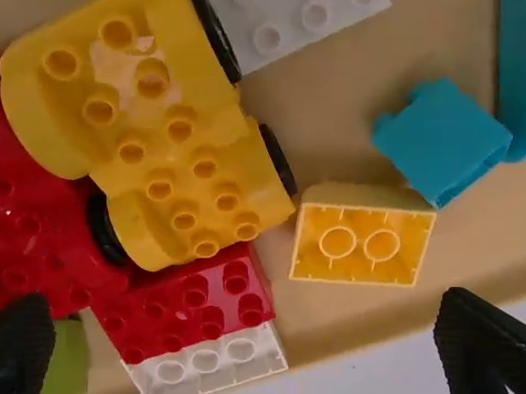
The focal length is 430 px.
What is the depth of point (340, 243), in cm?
15.6
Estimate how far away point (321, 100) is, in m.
0.157
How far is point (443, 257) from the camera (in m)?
0.182
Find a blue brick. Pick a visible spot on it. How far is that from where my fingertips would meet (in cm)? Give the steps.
Where the fingertips would meet: pixel (246, 315), depth ≈ 9.5 cm
Blue brick: pixel (444, 142), depth ≈ 14.0 cm
Forward = object depth - fingertip depth = 14.0 - 9.5 = 4.5 cm
Right of the fingertips ≈ 6.5 cm
Down from the fingertips ≈ -4.0 cm
Distance = √(forward² + right² + down²) = √(4.5² + 6.5² + (-4.0)²) = 8.9 cm
